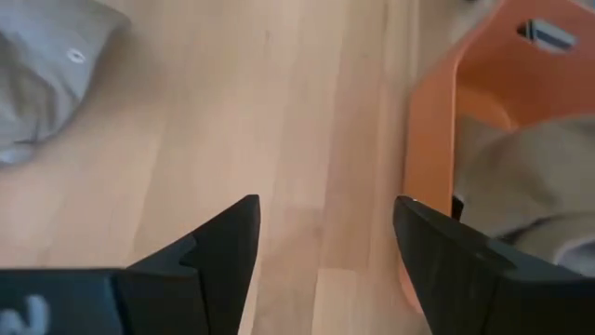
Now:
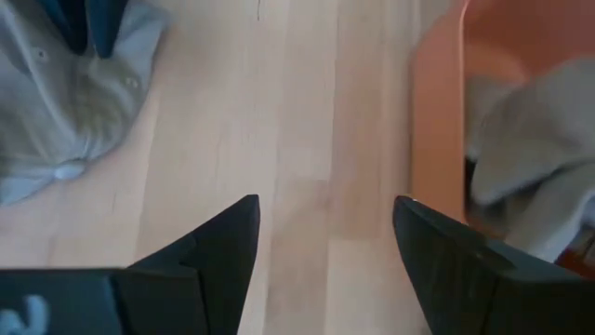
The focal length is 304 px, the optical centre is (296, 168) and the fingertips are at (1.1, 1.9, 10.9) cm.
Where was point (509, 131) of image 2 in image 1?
[494, 178]
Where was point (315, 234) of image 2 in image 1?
[306, 262]
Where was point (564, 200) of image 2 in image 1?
[542, 250]
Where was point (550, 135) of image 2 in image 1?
[530, 187]
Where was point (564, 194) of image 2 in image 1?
[542, 246]
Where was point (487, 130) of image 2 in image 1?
[474, 172]
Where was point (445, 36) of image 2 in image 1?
[441, 82]
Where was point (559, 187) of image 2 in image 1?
[537, 239]
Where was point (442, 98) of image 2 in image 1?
[435, 139]
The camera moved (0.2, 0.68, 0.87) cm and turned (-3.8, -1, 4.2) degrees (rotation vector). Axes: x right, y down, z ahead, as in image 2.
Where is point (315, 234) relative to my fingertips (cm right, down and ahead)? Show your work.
Match in image 1: (306, 262)
Lens distortion: small
Without the rotation = (306, 262) rotated by (3.8, 1, -4.2) degrees = (317, 239)
Disparity in y = 239 − 234 = 5 px, too small to triangulate
Depth ≈ 23.9 cm
Right of the camera = (x − centre x) × depth / focal length = (315 − 296) × 23.9 / 304 = 1.5 cm
Down from the camera = (y − centre y) × depth / focal length = (234 − 168) × 23.9 / 304 = 5.2 cm
Offset = (right, down, depth) − fingertips = (1.5, 5.2, 23.9) − (1.1, 1.9, 10.9) = (0.4, 3.3, 13.0) cm
Between the fingers? no
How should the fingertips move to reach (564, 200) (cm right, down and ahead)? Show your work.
Match in image 1: (542, 250)
Lens distortion: small
Without the rotation = (542, 250) rotated by (3.8, 1, -4.2) degrees = (552, 211)
Disparity in x = 552 − 564 = -12 px
Pixels from centre = 552 − 296 = 256 px
Depth = (focal length × move right − pixels from centre × move ahead) / disparity = (304 × 0.2 − 256 × 0.87) / (-12) = (60.8 − 222.72) / (-12) = -161.92 / (-12) = 13.5 cm
Right of the camera ≈ 12.1 cm
Down from the camera ≈ 1.5 cm
Offset = (right, down, depth) − fingertips = (12.1, 1.5, 13.5) − (1.1, 1.9, 10.9) = (11.0, -0.4, 2.6) cm
Between the fingers? no
